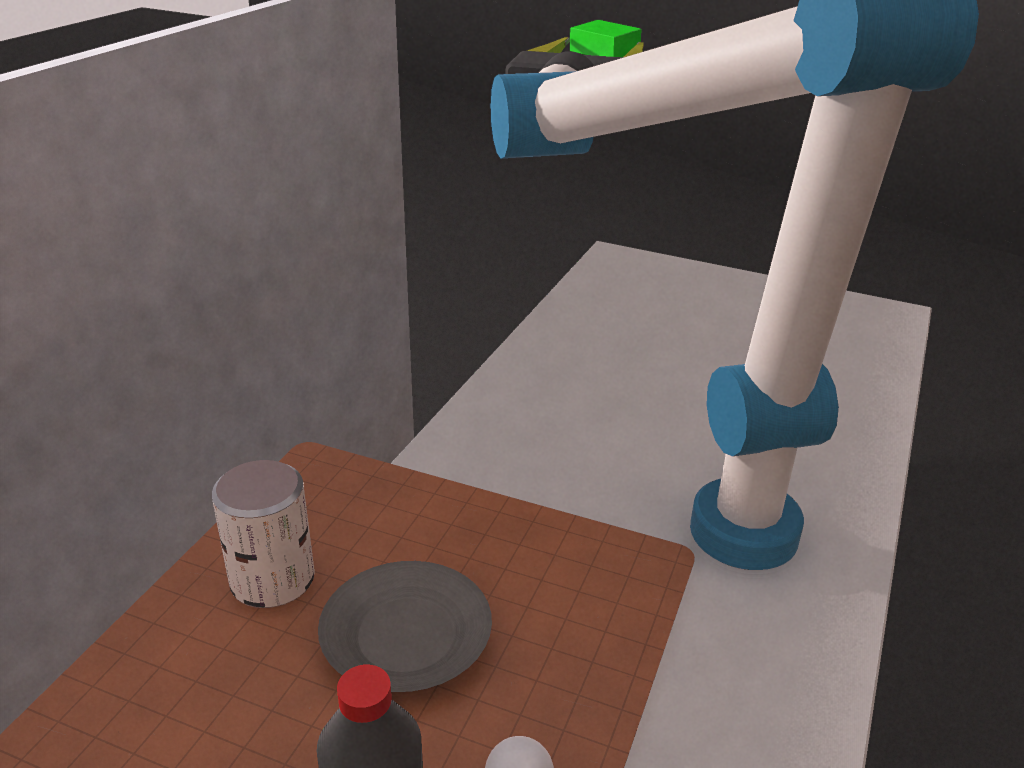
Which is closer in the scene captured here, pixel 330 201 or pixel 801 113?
pixel 330 201

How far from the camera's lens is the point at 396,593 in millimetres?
810

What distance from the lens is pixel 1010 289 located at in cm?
282.0

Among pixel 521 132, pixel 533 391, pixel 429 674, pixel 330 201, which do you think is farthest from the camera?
pixel 330 201

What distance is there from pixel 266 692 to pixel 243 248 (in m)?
0.68

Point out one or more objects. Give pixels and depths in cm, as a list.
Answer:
- plate [406, 623]: 78.5 cm
- box [604, 38]: 109.9 cm

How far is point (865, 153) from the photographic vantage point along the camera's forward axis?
0.63 m

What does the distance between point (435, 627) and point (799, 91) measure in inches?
20.01

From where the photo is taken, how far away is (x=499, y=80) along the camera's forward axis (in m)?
0.88

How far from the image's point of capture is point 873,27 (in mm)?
569

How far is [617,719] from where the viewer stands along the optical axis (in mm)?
713

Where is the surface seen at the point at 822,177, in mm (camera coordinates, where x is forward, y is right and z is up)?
(653, 219, 145)

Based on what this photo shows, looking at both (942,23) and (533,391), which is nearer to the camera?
(942,23)

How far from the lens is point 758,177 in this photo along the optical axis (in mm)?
3552

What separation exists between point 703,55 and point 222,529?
1.749 ft

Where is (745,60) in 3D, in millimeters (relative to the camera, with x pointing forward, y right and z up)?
(666, 168, 232)

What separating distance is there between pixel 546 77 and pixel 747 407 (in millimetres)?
368

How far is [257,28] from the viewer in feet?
3.80
